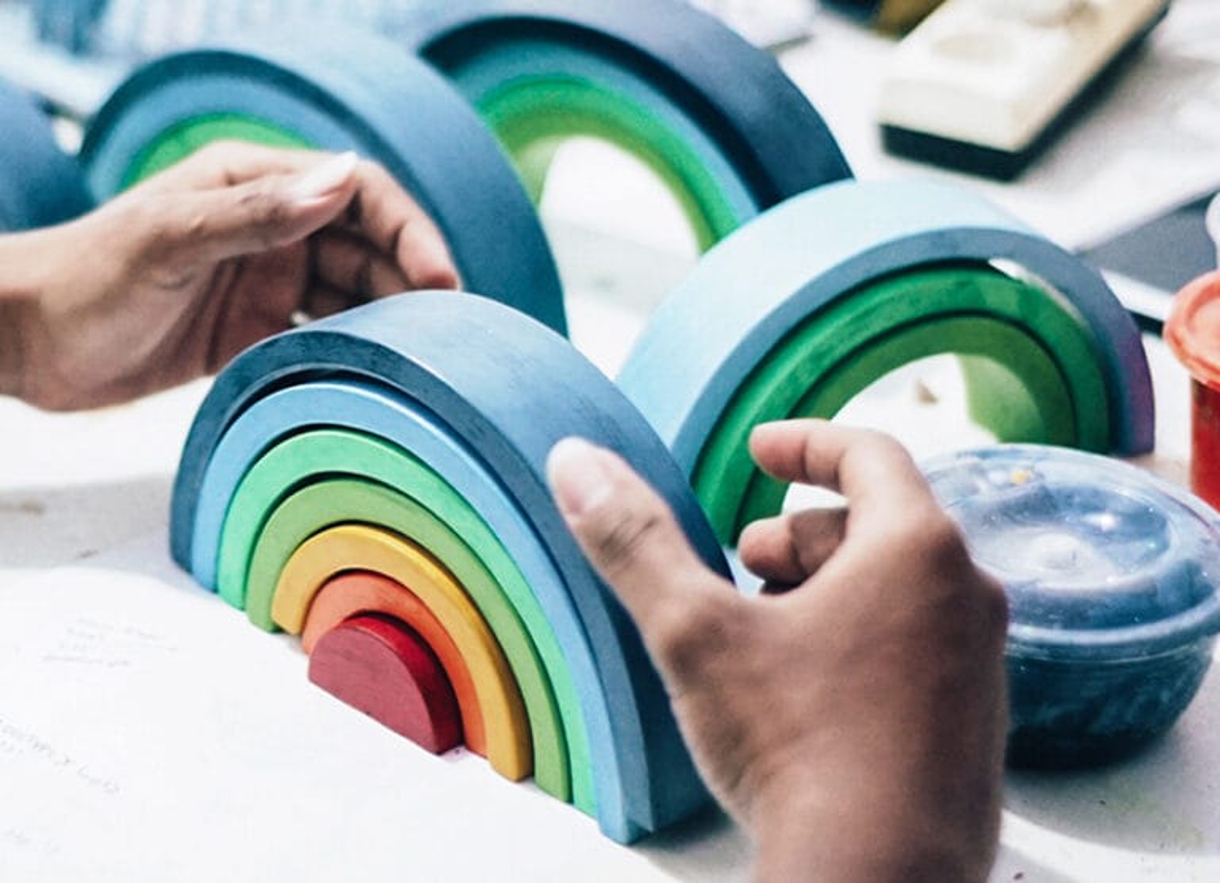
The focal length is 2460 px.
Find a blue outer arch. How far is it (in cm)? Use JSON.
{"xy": [513, 445], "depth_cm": 70.5}
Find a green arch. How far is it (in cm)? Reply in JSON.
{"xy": [895, 334], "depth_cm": 84.2}
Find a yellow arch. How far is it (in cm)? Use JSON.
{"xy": [437, 601], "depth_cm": 75.3}
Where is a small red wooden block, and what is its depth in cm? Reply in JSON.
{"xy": [389, 678], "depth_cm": 76.4}
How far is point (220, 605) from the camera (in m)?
0.832
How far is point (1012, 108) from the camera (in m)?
1.129
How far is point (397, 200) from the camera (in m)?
0.881
